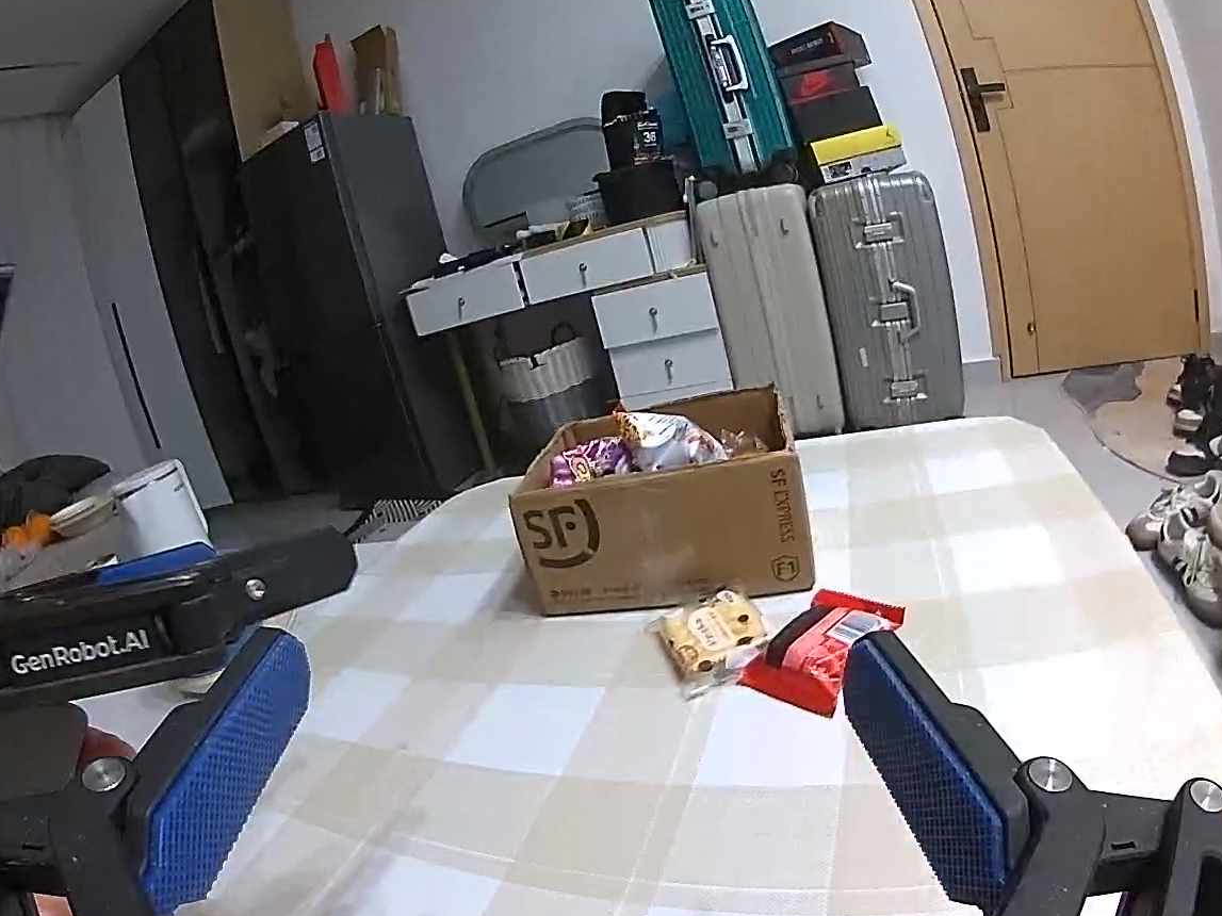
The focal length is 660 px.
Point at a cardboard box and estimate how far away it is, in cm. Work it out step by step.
Position in the image: (666, 530)
Edges: (516, 531), (803, 485)
Size in the image = sqrt((803 - 516)^2 + (531 - 485)^2) = 291 px
Physical size: about 21.7 cm
Depth = focal length * physical size / size in the image = 660 * 21.7 / 291 = 49.2 cm
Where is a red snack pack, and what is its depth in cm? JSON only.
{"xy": [823, 644], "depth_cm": 35.7}
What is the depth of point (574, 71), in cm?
243.1
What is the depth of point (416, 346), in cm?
269.0
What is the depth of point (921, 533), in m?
0.483
